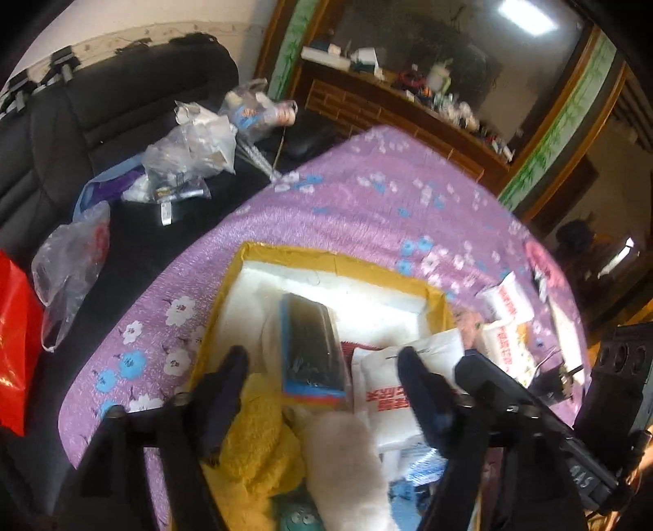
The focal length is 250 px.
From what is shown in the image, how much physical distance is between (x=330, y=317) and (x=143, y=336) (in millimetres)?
138

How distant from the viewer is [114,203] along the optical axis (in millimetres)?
543

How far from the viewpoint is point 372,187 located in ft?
1.16

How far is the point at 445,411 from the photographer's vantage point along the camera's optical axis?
6.6 cm

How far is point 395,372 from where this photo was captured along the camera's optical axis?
0.15 metres

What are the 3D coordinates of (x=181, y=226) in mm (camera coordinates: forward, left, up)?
(606, 391, 154)

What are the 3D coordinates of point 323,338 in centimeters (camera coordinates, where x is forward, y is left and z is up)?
(15.1, -0.1, -3.4)

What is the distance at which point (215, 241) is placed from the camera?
208mm

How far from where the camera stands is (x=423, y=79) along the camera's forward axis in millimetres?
861

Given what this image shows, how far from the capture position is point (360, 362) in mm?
170

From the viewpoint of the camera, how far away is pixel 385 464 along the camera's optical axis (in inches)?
4.80

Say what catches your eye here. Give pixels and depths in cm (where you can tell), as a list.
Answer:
- purple flowered desk (367,196): 33.4 cm
- black sofa (82,122)
- yellow fluffy cloth (256,440): 9.6 cm

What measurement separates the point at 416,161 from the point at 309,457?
0.60 m

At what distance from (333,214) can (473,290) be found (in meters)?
0.22

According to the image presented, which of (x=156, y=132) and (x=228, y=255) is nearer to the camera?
(x=228, y=255)

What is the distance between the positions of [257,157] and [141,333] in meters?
0.94

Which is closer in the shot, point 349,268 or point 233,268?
point 233,268

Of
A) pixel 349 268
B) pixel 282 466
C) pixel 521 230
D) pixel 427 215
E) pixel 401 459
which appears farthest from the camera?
pixel 521 230
